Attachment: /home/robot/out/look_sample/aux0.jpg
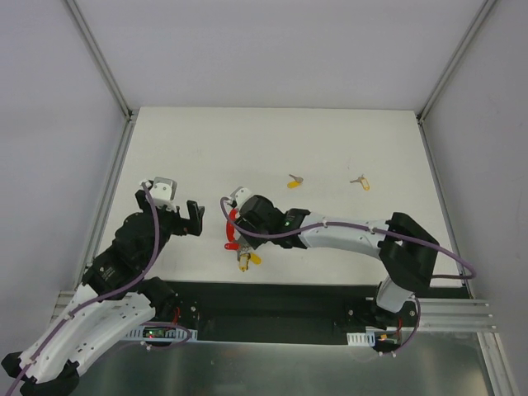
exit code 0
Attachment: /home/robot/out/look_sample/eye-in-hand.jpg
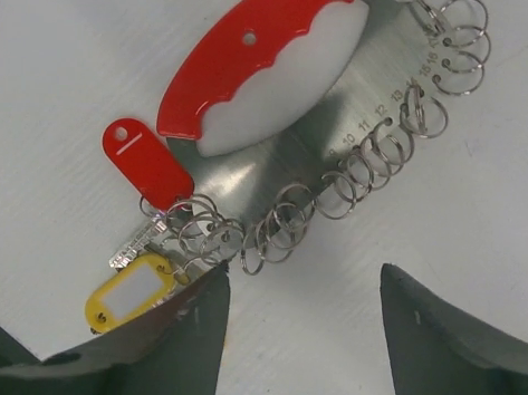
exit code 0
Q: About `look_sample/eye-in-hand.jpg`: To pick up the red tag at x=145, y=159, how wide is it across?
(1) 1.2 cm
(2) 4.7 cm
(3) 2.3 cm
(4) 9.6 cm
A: 3
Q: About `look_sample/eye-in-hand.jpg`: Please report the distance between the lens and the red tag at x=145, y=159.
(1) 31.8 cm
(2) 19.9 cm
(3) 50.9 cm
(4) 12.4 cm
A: 2
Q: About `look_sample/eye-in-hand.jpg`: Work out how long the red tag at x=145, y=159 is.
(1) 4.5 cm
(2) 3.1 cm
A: 1
